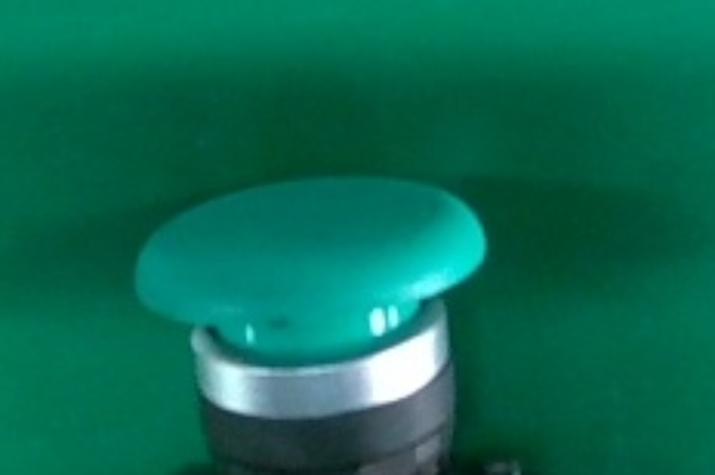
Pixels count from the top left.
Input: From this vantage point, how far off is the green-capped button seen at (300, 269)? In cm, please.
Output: It's about 13.0 cm away.
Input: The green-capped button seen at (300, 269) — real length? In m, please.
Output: Around 0.038 m long.
